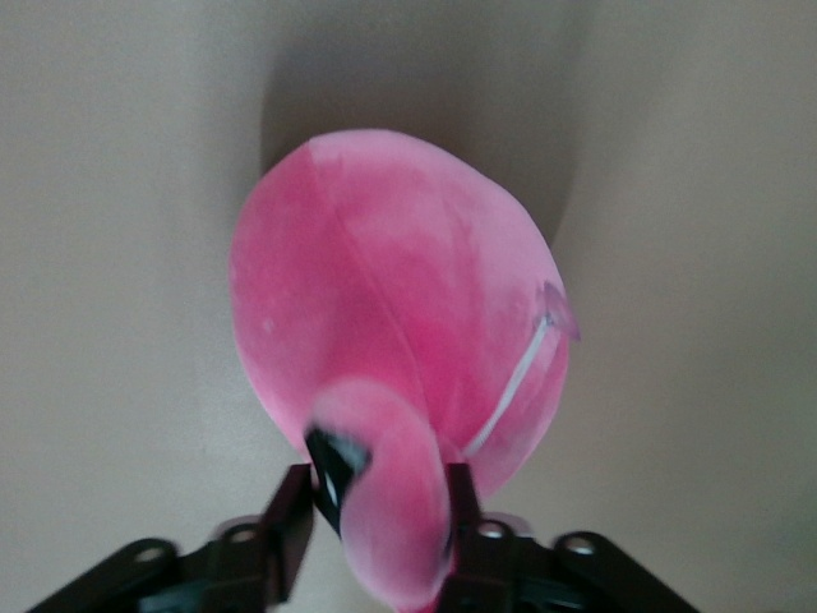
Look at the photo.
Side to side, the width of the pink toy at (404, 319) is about 15 centimeters.
